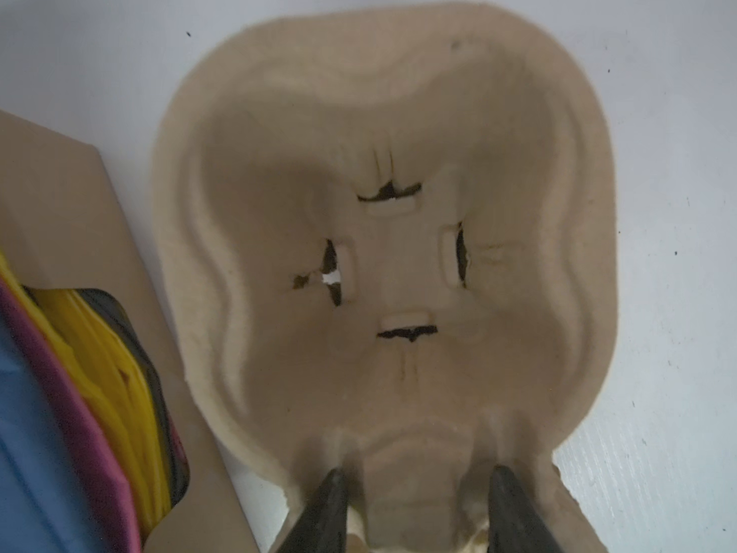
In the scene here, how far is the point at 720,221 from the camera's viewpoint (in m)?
0.149

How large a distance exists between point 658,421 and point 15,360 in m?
0.246

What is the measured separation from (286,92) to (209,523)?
0.480 ft

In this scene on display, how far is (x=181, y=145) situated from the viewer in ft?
0.261

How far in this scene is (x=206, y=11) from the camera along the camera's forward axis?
165mm

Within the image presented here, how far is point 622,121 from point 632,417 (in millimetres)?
131

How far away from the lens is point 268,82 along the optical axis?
0.081 meters

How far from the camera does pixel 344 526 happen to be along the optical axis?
0.263ft

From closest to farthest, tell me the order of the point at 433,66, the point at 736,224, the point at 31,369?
the point at 433,66 < the point at 31,369 < the point at 736,224

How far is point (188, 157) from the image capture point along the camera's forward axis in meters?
0.080

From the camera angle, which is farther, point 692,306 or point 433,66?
point 692,306

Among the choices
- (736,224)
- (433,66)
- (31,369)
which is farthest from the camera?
(736,224)

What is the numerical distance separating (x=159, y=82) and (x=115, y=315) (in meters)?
0.103

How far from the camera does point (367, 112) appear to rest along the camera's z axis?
0.089 m

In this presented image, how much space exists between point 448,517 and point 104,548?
10.1 centimetres

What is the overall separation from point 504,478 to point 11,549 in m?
0.142

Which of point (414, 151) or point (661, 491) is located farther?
point (661, 491)

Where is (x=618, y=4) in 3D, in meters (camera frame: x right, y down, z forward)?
(0.116, -0.117, 0.154)

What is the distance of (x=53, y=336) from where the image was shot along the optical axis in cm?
10.6

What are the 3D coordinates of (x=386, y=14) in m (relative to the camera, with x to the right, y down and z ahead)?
(0.004, -0.054, 0.078)

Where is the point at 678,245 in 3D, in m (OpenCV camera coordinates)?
(0.148, -0.014, 0.150)

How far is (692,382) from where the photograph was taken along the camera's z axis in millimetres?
149
